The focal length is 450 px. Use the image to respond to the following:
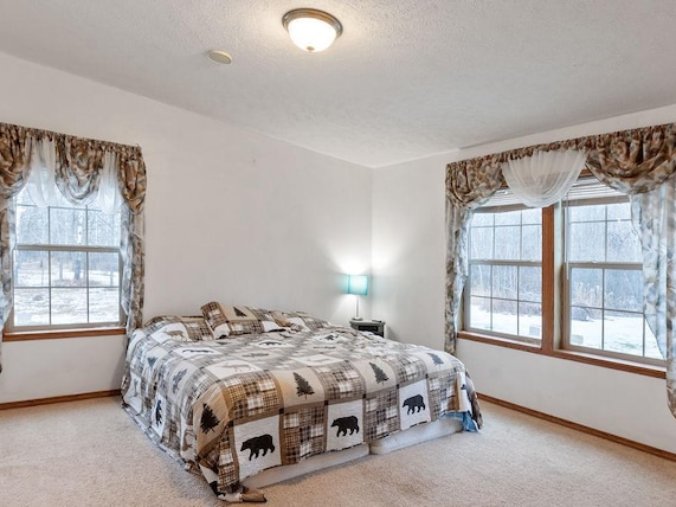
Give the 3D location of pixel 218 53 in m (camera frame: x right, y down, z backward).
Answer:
(-0.83, -1.38, -3.11)

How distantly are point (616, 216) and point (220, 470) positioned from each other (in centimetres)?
322

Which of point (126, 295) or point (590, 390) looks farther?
point (126, 295)

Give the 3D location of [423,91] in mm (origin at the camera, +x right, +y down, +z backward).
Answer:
(622, -1181, -3299)

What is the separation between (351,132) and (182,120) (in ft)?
5.33

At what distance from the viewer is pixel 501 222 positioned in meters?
4.19

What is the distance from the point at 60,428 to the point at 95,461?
2.35 ft

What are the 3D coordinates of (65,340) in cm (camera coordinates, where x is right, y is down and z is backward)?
(-231, 74, -381)

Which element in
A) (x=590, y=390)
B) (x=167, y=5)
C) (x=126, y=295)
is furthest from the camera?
(x=126, y=295)

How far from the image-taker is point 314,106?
3.84m

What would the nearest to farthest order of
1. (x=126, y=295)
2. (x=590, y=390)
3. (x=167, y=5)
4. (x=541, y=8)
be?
(x=541, y=8), (x=167, y=5), (x=590, y=390), (x=126, y=295)

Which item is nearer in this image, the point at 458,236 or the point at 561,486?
the point at 561,486

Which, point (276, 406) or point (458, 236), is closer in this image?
point (276, 406)

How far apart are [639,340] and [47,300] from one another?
184 inches

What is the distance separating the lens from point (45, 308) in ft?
12.5

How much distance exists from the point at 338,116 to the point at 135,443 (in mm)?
2996

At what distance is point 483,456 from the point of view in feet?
9.51

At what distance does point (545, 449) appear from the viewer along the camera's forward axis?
304 cm

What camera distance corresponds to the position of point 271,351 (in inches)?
129

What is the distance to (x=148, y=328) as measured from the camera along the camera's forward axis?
12.7 ft

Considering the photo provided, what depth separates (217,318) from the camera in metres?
4.00

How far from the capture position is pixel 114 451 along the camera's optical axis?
2843 millimetres

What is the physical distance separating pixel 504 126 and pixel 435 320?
200 cm
